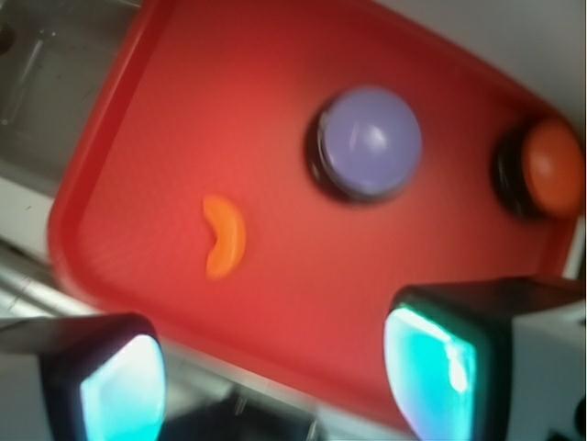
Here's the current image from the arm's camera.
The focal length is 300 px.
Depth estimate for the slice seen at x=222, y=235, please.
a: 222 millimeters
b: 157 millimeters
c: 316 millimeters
a: 222 millimeters
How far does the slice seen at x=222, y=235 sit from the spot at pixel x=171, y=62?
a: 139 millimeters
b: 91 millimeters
a: 139 millimeters
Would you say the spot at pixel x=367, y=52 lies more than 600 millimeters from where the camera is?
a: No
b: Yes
a: No
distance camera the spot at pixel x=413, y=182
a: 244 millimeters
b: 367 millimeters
a: 244 millimeters
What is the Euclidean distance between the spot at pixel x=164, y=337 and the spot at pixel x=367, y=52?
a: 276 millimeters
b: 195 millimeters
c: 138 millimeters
a: 276 millimeters
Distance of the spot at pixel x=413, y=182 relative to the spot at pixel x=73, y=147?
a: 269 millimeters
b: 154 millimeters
a: 269 millimeters
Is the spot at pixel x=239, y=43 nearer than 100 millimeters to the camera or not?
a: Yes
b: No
b: No
